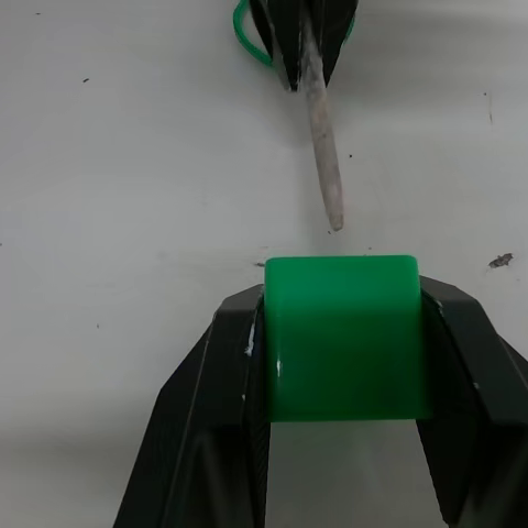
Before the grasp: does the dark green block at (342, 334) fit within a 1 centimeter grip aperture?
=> No.
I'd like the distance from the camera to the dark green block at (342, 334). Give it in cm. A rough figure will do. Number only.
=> 7
